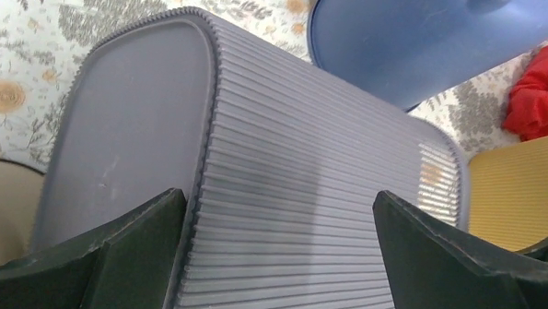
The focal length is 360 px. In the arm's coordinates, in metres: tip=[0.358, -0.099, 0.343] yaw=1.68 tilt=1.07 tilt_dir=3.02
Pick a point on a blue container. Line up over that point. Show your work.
Blue container: at (445, 2)
Going straight down, the gripper lands at: (265, 198)
Offset right in the picture ≈ 0.210 m
Offset up in the picture ≈ 0.191 m
Picture right, in the arm's axes = (cos(yaw), sin(yaw)) = (cos(1.68), sin(1.68)) = (-0.109, 0.994)
Picture up, in the arm's axes = (-sin(yaw), cos(yaw)) = (-0.994, -0.109)
Move = offset right × picture right + offset up × picture up = 0.210 × (-0.109, 0.994) + 0.191 × (-0.994, -0.109) = (-0.213, 0.188) m
Target = tip + move = (0.358, -0.099) + (-0.213, 0.188) = (0.145, 0.089) m
Length of the move = √((-0.213)² + 0.188²) = 0.284 m
Lined up before the move (within 0.02 m)? 0.284 ≥ 0.02, so no
